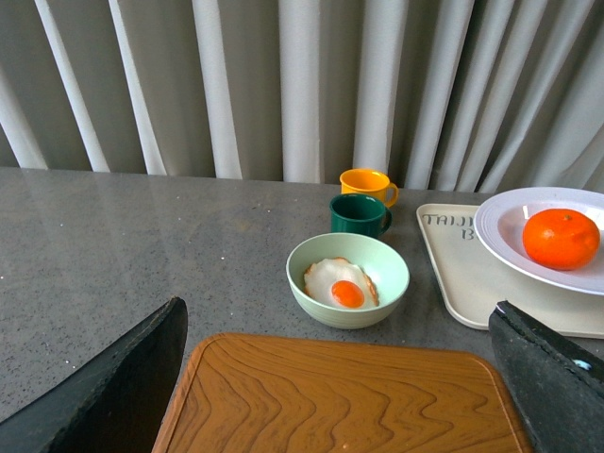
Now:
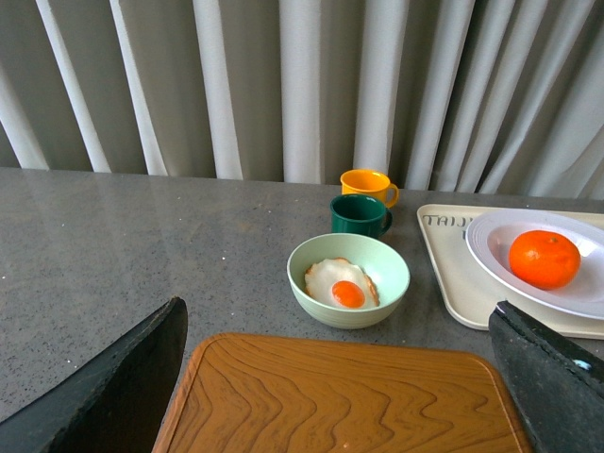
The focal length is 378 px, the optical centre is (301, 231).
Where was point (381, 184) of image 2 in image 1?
[381, 183]
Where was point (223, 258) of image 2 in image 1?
[222, 257]
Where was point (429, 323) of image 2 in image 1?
[429, 322]
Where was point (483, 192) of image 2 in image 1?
[483, 191]
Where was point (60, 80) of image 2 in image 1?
[59, 79]
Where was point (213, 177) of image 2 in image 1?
[213, 177]
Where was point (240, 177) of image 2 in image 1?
[239, 177]
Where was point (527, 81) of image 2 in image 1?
[526, 80]
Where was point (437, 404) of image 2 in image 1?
[437, 404]
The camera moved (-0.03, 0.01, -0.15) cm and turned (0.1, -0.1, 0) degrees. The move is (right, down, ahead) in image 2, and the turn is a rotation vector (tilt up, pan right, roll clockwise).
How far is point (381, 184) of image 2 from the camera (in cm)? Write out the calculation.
Same point in image 1: (381, 183)
Lens distortion: small
With the camera's turn undone = (381, 183) rotated by (-0.1, 0.1, 0) degrees = (382, 184)
Disparity in x = 382 - 381 = 1 px, too small to triangulate
Depth ≈ 59.1 cm
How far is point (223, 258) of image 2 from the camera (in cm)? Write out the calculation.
Same point in image 1: (222, 257)
Lens distortion: small
With the camera's turn undone = (222, 257) rotated by (-0.1, 0.1, 0) degrees = (223, 258)
Disparity in x = 223 - 223 = 0 px, too small to triangulate
Depth ≈ 50.2 cm
